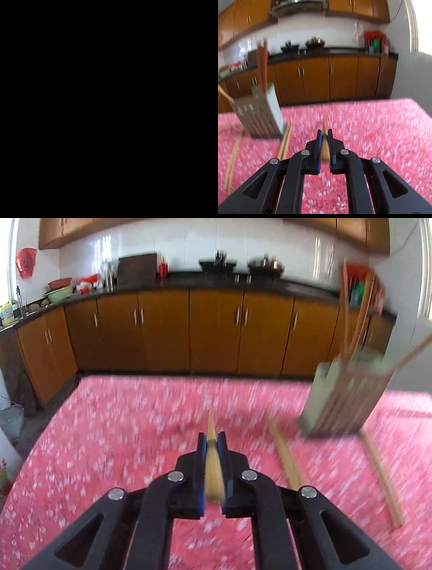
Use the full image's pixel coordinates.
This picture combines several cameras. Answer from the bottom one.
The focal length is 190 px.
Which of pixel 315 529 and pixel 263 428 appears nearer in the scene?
pixel 315 529

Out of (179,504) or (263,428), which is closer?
(179,504)

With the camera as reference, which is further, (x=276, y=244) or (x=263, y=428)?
(x=276, y=244)

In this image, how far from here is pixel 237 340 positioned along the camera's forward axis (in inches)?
54.97

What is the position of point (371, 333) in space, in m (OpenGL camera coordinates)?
(1.408, 0.530, -1.261)

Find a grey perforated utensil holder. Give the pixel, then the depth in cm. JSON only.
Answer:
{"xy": [341, 403], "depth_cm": 23.9}

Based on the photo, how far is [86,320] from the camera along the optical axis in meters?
1.264

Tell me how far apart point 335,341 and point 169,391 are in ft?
5.034

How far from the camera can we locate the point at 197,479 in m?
0.078

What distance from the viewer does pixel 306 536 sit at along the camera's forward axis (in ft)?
0.164

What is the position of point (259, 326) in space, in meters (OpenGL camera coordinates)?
(0.325, 0.489, -1.333)

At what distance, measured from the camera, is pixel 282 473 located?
0.234 metres

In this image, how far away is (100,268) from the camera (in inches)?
57.30

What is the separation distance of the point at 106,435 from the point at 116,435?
17 mm

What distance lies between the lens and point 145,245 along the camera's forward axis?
1.373m

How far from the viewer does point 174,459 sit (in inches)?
9.69

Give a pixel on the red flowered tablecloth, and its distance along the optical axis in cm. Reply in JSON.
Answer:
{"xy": [102, 438], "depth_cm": 26.0}

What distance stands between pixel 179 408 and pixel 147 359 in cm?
129.9

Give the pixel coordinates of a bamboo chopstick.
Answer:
[213, 469]

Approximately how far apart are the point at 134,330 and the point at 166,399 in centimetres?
123.1
